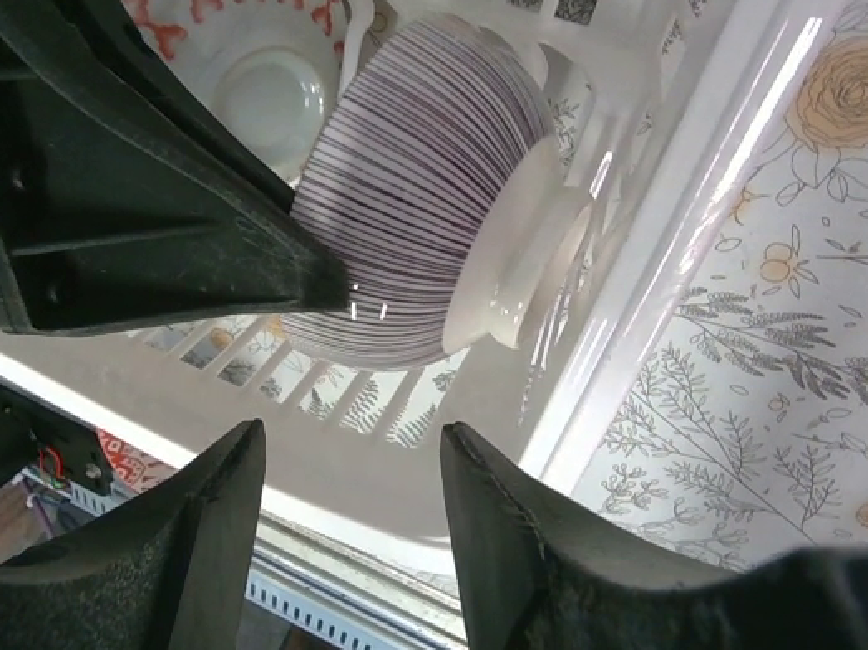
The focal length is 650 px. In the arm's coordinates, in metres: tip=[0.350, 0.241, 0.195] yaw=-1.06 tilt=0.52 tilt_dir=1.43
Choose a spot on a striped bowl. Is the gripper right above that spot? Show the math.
Striped bowl: at (427, 226)
Going straight down, the gripper lands at: (397, 329)
Gap right in the picture: about 0.005 m
Gap up in the picture: about 0.029 m
Picture right, in the arm's axes = (cos(yaw), sin(yaw)) = (cos(-1.06), sin(-1.06)) = (0.489, -0.872)
Picture up, in the arm's axes = (-sin(yaw), cos(yaw)) = (0.872, 0.489)
Move = gap right * picture right + gap up * picture up = 0.005 * (0.489, -0.872) + 0.029 * (0.872, 0.489) = (0.028, 0.010) m
New position = tip + move = (0.350, 0.241) + (0.028, 0.010) = (0.378, 0.251) m
Length of the move = sqrt(0.028^2 + 0.010^2) = 0.030 m
Lined up (within 0.02 m)? 0.030 >= 0.02, so no
